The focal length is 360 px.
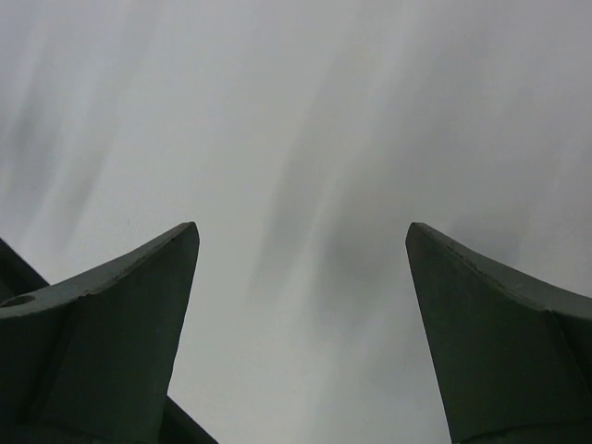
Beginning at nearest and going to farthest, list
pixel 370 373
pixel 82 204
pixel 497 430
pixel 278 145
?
pixel 497 430 → pixel 370 373 → pixel 278 145 → pixel 82 204

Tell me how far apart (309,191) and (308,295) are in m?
0.077

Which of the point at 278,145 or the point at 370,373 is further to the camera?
the point at 278,145

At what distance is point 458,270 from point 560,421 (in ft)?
0.150

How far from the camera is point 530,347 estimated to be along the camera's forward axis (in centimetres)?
7.1

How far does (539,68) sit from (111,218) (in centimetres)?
37.9

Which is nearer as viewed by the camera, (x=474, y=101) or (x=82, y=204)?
(x=474, y=101)

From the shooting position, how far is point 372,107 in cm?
25.3

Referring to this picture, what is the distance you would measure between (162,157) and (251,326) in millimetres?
187

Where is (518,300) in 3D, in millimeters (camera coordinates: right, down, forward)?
(46, 17, 75)

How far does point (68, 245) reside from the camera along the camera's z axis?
36.6 centimetres

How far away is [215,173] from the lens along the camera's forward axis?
30.1 centimetres

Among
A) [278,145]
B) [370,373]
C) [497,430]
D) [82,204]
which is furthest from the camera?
[82,204]

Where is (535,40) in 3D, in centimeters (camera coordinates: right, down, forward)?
(14.3, -11.3, 21.5)

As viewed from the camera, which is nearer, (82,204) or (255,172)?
(255,172)

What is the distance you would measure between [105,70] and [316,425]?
0.437 metres

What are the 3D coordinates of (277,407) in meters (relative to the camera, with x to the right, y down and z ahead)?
(-0.021, 0.131, 0.240)

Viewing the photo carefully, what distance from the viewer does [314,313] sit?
9.52 inches

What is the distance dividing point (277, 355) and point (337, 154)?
152 mm

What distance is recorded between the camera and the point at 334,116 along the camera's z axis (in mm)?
264

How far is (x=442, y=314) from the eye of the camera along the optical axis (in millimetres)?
115

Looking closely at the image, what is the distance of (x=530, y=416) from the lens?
7.2cm

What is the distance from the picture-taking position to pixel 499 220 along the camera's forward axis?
0.670ft
